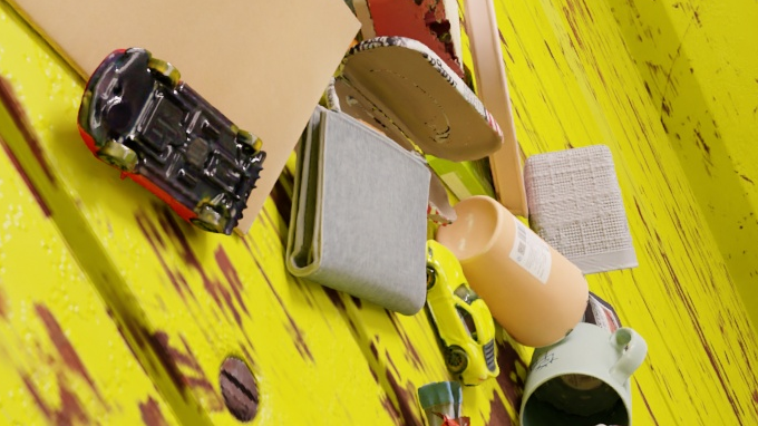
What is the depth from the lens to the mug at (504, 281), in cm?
78.6
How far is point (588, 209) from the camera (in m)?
0.902
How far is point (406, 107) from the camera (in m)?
0.664
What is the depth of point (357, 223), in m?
0.587
